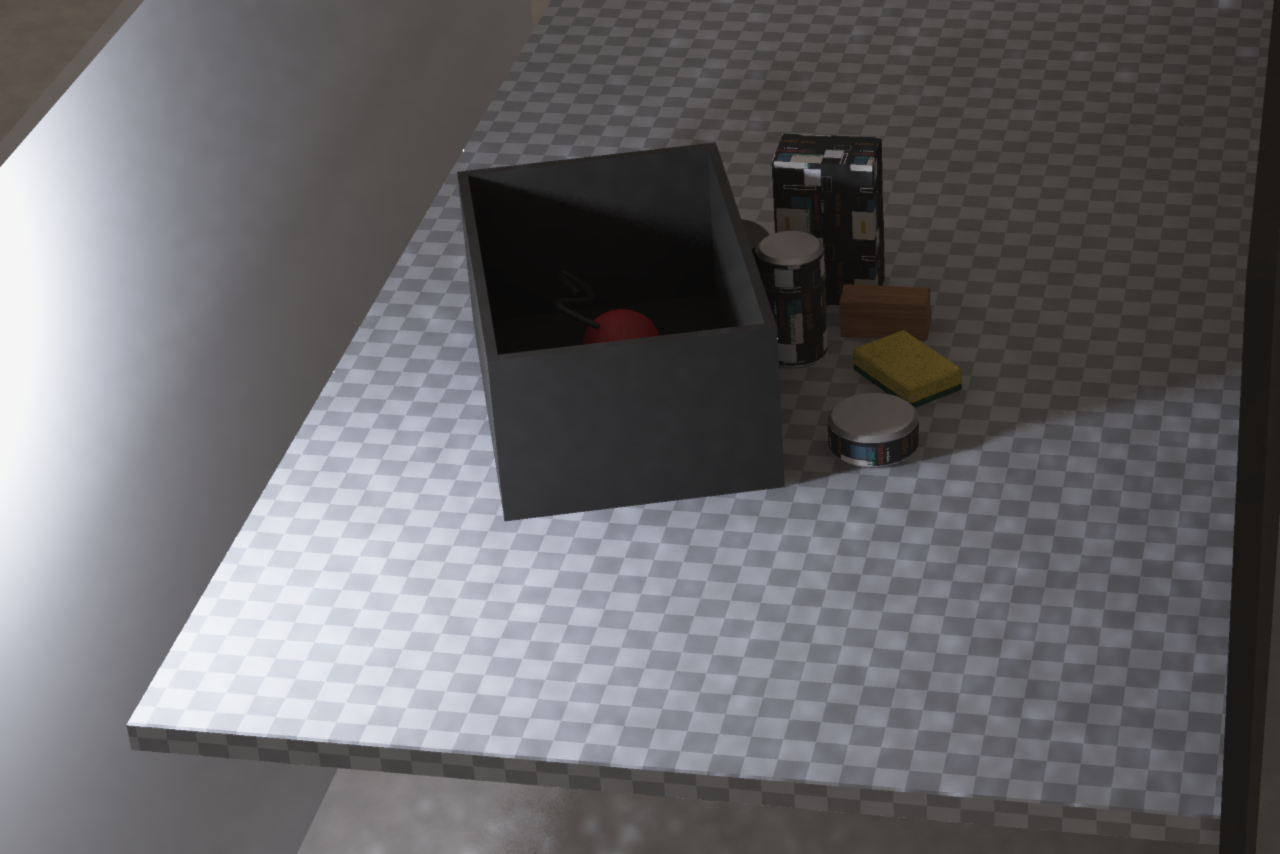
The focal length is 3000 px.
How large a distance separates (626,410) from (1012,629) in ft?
1.33

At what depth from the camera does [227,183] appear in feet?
10.10

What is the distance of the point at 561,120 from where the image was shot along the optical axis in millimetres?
3451

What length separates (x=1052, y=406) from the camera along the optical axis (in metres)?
2.85

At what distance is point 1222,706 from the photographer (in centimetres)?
244.3

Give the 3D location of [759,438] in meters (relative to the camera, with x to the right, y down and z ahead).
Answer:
(0.109, 0.010, 2.732)

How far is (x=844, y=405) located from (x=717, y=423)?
6.06 inches

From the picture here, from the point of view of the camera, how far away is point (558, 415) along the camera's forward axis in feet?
8.84

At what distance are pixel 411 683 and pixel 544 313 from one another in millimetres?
625

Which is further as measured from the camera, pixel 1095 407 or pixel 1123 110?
pixel 1123 110

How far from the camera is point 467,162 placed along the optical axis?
11.073ft

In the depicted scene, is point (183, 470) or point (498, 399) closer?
point (498, 399)

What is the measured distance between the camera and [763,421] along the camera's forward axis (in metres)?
2.72

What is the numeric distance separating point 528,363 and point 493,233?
1.231 feet

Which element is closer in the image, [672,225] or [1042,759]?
[1042,759]

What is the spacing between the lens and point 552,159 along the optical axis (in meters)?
3.37

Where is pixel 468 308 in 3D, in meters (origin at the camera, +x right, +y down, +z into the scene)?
(-0.177, -0.122, 3.089)
